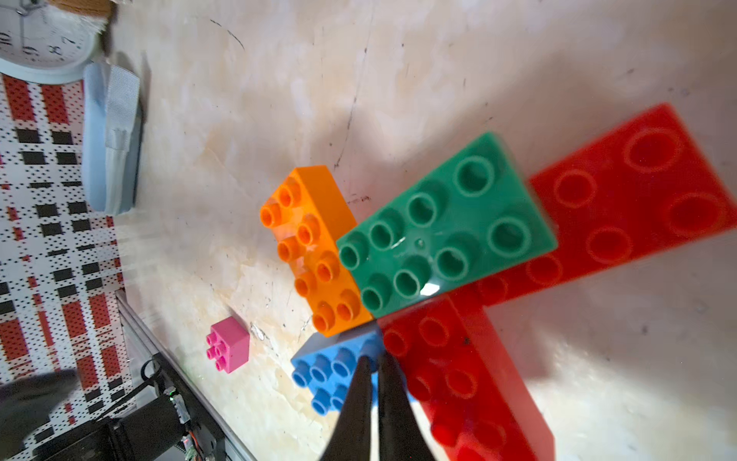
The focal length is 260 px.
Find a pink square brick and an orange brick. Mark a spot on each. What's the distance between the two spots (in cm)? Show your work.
Pink square brick: pixel (228, 338), depth: about 22.9 cm
Orange brick: pixel (305, 213), depth: about 10.7 cm
Difference in the image plane: about 13.9 cm
Depth difference = 22.9 - 10.7 = 12.2 cm
Straight-line distance = sqrt(difference in the image plane^2 + depth difference^2) = sqrt(13.9^2 + 12.2^2) = 18.5 cm
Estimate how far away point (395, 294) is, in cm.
8.8
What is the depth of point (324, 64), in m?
0.139
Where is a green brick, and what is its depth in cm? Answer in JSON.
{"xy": [464, 226], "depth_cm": 7.1}
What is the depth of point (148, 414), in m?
0.331
